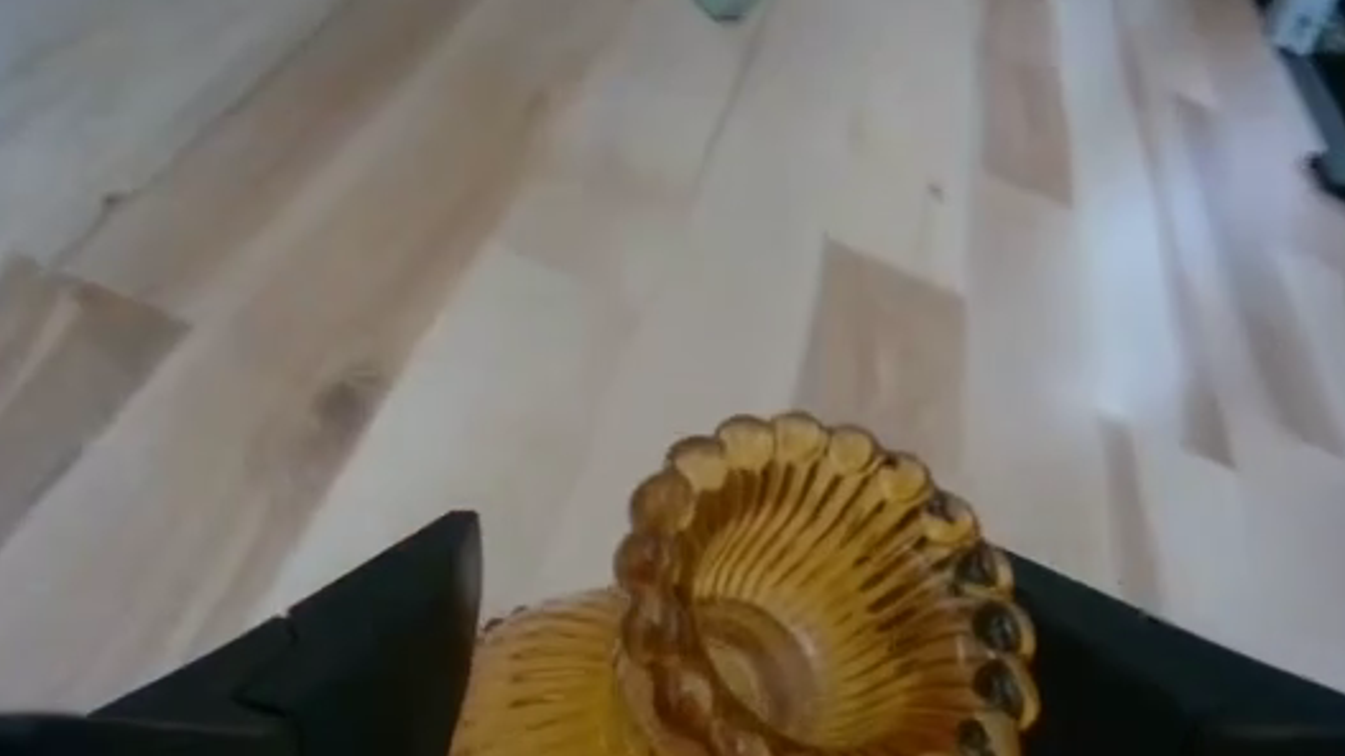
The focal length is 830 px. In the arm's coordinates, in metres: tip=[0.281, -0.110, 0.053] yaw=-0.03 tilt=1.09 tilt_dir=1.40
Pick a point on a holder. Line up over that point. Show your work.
Holder: at (774, 660)
Where the gripper would land: (689, 556)
Gap right in the picture ≈ 0.005 m
Gap up in the picture ≈ -0.020 m
Picture right, in the arm's axes = (cos(yaw), sin(yaw)) = (cos(-0.03), sin(-0.03)) = (1.000, -0.030)
Picture up, in the arm's axes = (-sin(yaw), cos(yaw)) = (0.030, 1.000)
Move = gap right × picture right + gap up × picture up = 0.005 × (1.000, -0.030) + (-0.020) × (0.030, 1.000) = (0.004, -0.020) m
Target = tip + move = (0.281, -0.110) + (0.004, -0.020) = (0.285, -0.130) m
Distance to move = √(0.004² + (-0.020)²) = 0.02040 m
Already lined up (within 0.02 m)? 0.02040 ≥ 0.02, so no
